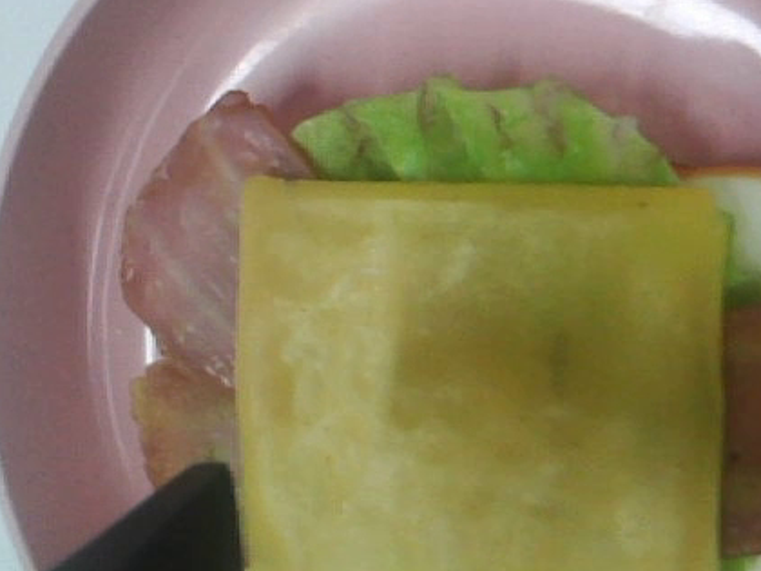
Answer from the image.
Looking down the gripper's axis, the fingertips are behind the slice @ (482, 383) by 0.029 metres.
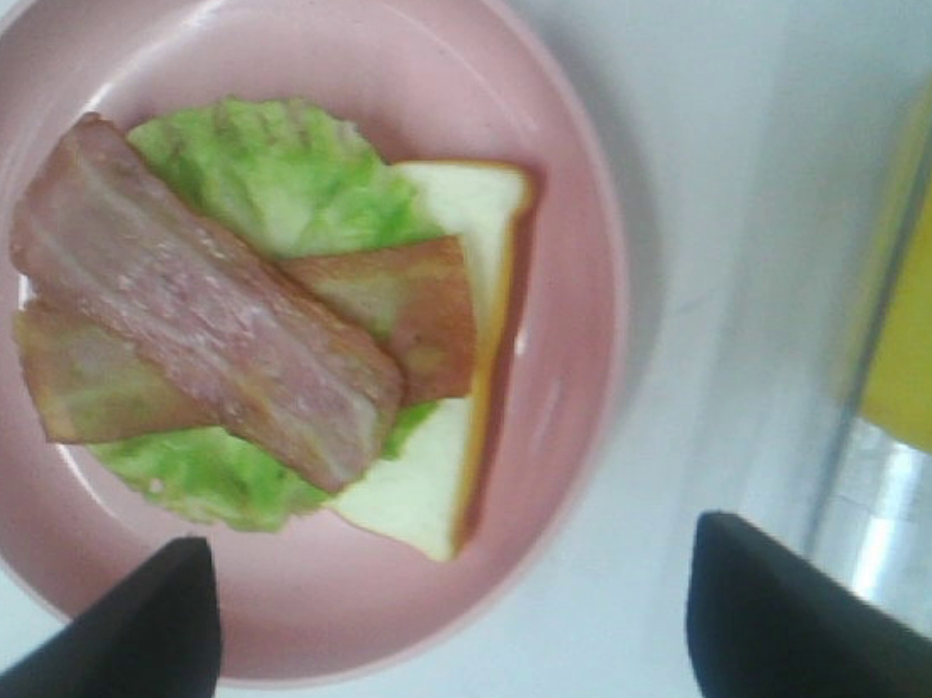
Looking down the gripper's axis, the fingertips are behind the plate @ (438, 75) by 0.145 metres.
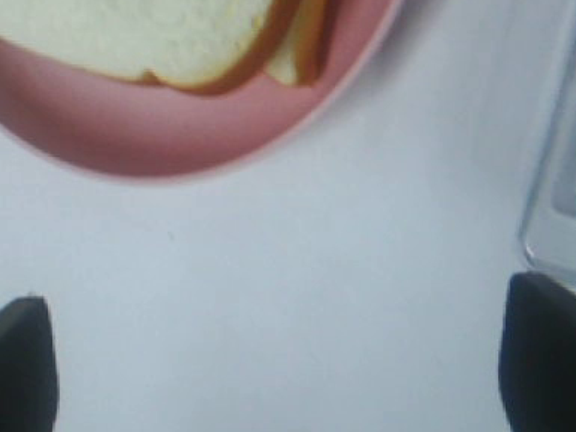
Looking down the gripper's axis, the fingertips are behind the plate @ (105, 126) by 0.177 metres.
